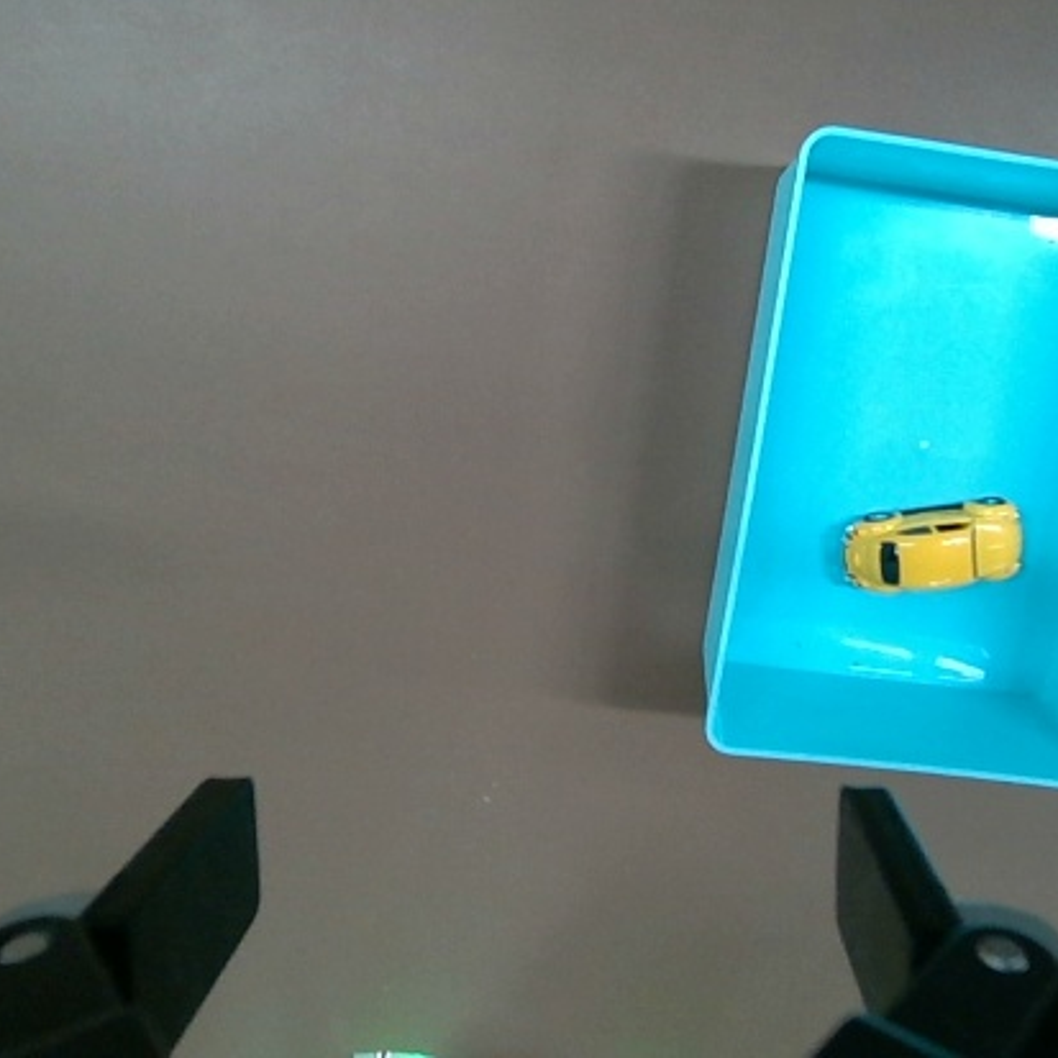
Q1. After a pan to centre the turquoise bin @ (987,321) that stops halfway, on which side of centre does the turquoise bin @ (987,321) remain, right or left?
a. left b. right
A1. b

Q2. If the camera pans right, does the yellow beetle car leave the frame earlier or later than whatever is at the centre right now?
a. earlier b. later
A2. b

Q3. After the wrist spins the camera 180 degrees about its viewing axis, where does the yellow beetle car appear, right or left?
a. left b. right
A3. a

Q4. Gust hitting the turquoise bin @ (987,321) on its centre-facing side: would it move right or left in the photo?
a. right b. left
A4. a

